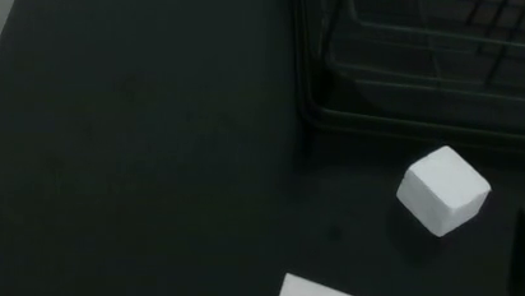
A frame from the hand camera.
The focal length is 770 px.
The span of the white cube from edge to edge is 4.3 cm.
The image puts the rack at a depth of 55.8 cm.
